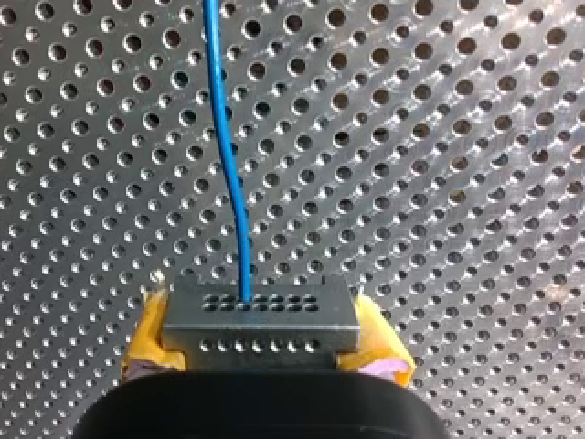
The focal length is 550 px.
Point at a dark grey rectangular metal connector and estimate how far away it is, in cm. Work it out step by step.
Location: (286, 331)
Edge pixels: (165, 322), (357, 322)
Size in the image = 357 - 165 = 192 px
Actual size ≈ 4.2 cm
Distance from the camera = focal length · actual size / size in the image = 550 · 4.2 / 192 = 12.0 cm
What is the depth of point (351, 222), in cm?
31.6
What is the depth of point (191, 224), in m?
0.327
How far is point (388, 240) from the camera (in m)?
0.321
